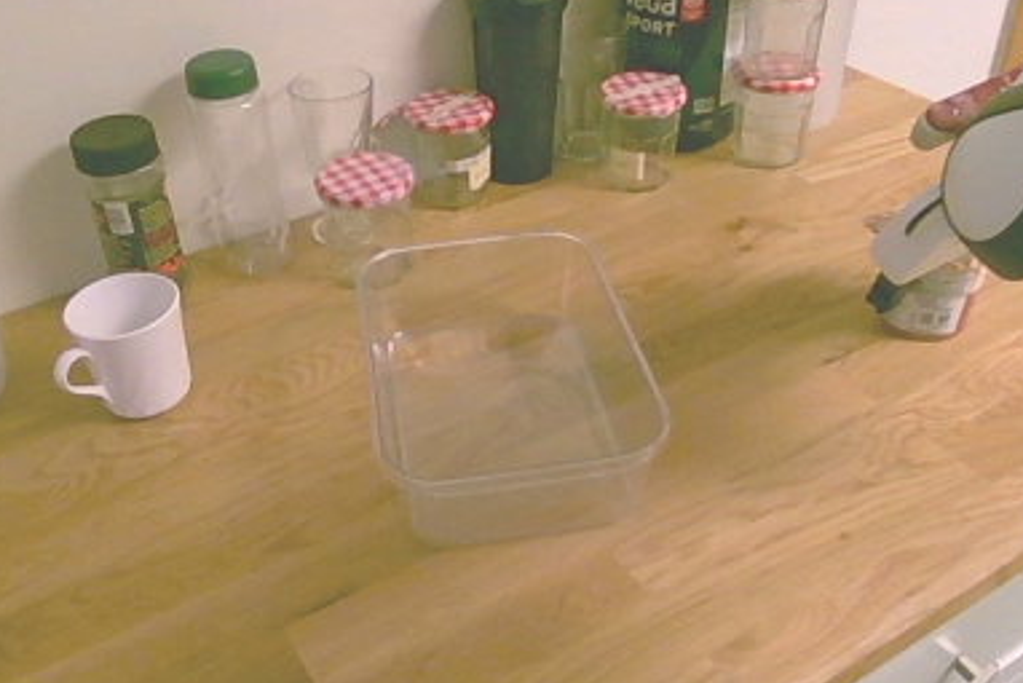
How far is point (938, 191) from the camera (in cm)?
67.6
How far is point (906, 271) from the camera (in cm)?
70.6
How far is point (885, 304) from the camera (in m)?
0.815
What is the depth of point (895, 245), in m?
0.704
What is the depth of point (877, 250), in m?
0.722
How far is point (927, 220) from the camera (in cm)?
67.4
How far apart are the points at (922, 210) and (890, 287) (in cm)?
14.2
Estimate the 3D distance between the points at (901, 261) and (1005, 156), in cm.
18.2
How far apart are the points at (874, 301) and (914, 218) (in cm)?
16.5
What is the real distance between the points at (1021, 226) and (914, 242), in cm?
16.4
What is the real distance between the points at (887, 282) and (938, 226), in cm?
12.7
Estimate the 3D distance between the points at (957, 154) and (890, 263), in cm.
15.9
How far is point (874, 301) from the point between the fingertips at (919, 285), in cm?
4.9
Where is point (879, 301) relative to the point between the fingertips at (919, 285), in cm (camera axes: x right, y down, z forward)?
-4.2, 1.4, -2.6
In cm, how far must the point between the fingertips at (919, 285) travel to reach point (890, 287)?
6.7
